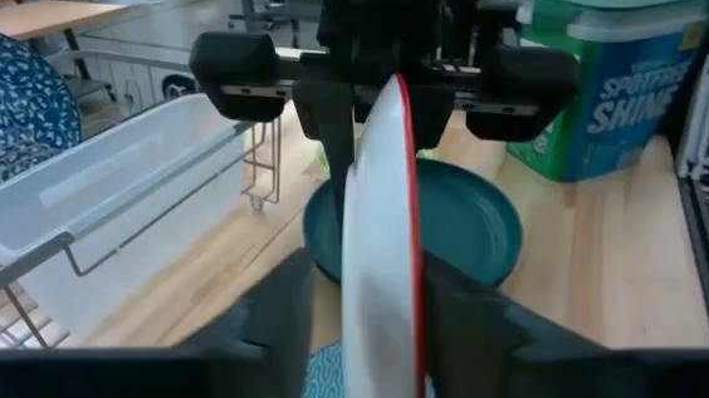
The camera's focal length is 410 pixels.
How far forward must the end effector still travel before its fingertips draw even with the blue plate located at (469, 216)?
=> Close to 0.270 m.
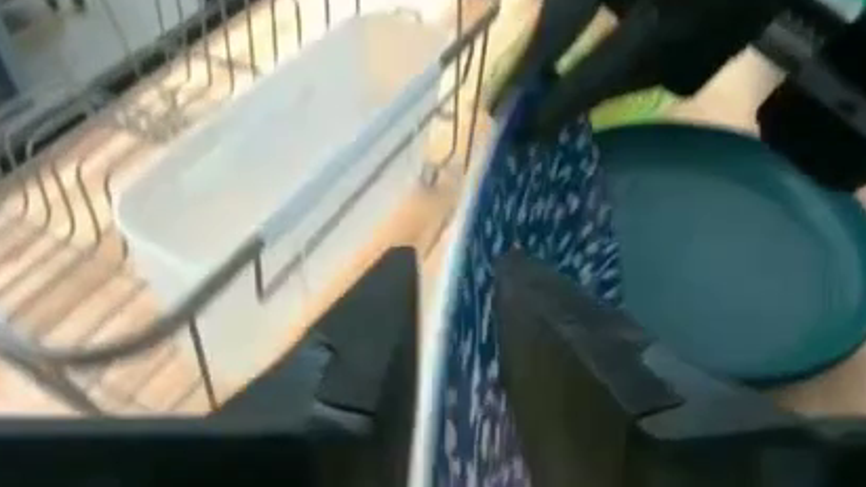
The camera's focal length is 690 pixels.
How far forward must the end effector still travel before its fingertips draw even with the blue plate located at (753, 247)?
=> Close to 0.256 m.
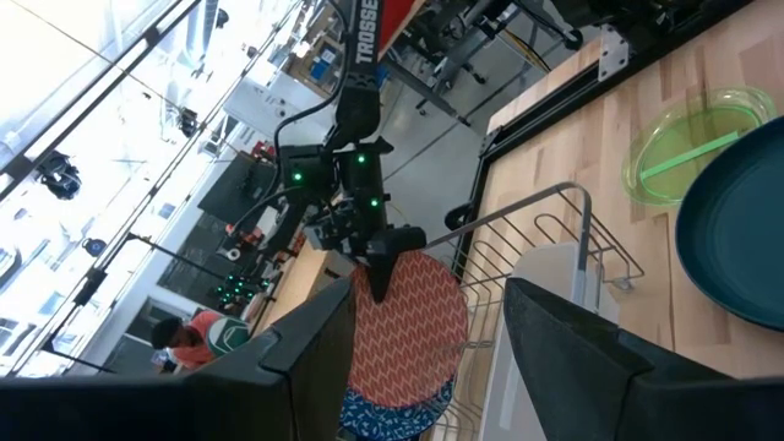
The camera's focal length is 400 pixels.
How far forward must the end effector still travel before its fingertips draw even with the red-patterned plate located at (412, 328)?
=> Close to 0.335 m.
